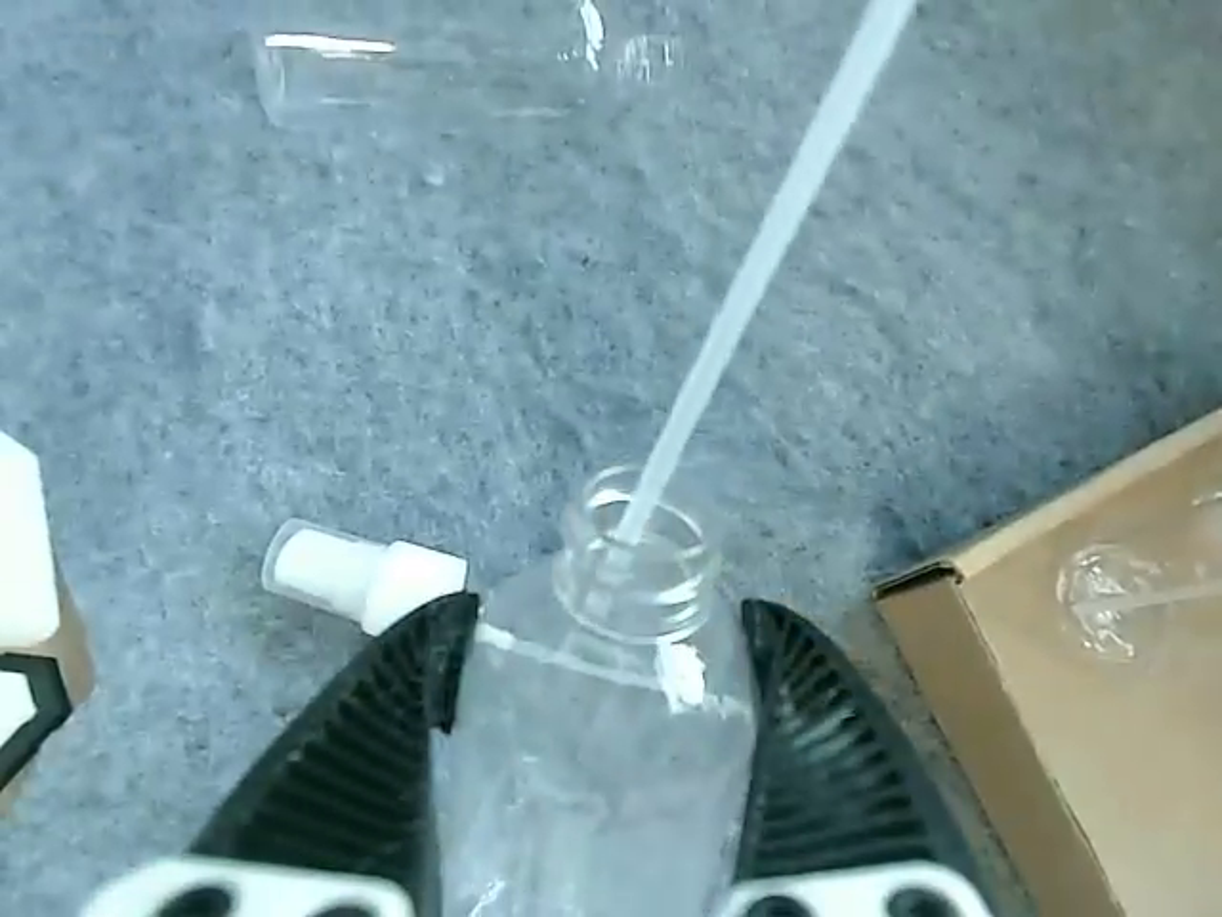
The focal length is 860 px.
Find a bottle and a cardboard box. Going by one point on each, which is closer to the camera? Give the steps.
Bottle: at (440, 62), depth ~ 24.8 cm
Cardboard box: at (1089, 755), depth ~ 22.5 cm
Compare the depths: 22.5 < 24.8
Answer: cardboard box
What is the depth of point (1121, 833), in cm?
22.0
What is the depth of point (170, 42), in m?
0.23
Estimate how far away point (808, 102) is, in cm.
27.1
